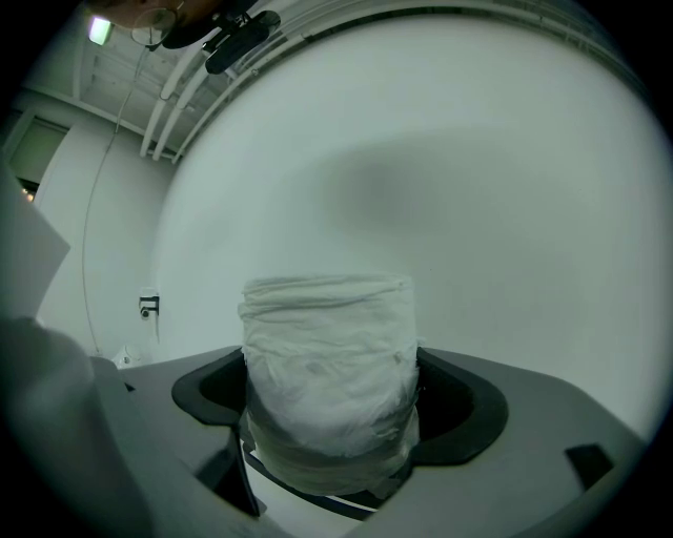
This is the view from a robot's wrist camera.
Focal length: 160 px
> Find the real distance, not the image one, between pixel (239, 234) and pixel (285, 146). Measure in inches. Round it. Use a full sentence.
From pixel (239, 234) to pixel (285, 146) it is 7 in.
> Guess how far pixel (239, 234) is from the lens. Measure in inches. Round it. Use a full sentence.
The camera is separated from pixel (239, 234) by 10 in.
> Compare the depth of pixel (414, 130) and pixel (334, 144). Which is farther? Use a full sentence.
Checking pixel (414, 130) against pixel (334, 144), the farther from the camera turns out to be pixel (334, 144).
